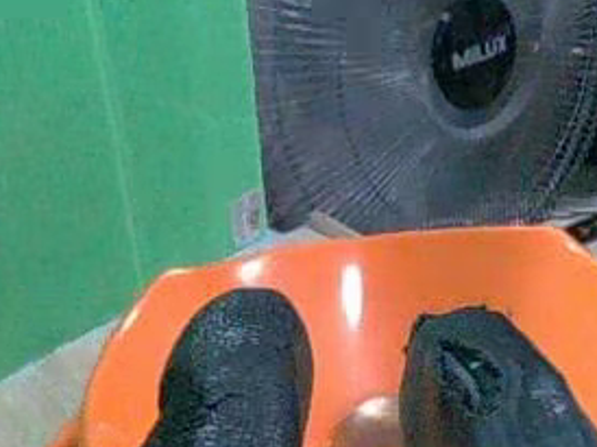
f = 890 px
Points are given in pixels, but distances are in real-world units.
The distance from the spot at <5, 284> to the spot at <29, 251> is 2 centimetres.
The distance from the spot at <539, 94> to the spot at <138, 59> is 47 centimetres.
The distance from the spot at <580, 66> to the spot at <358, 125> is 27 centimetres.
Looking through the camera, the spot at <397, 27> is about 70 centimetres away.
Comparing the spot at <580, 66> with the spot at <29, 251>, the object at greater depth is the spot at <580, 66>.
Looking through the camera, the spot at <358, 125> is about 70 centimetres away.
Along the camera's viewing axis, the spot at <138, 59> is 44 centimetres out.
